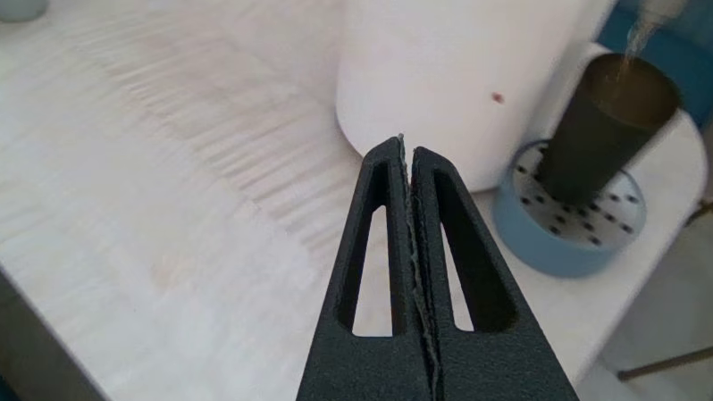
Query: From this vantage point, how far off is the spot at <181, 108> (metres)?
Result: 0.606
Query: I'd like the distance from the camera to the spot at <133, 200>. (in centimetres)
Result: 52.8
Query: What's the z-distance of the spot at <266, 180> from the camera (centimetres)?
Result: 55.8
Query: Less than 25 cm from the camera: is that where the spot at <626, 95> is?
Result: no
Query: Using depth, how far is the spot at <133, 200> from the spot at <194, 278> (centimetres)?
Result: 10.3
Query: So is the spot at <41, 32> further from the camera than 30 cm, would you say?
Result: yes
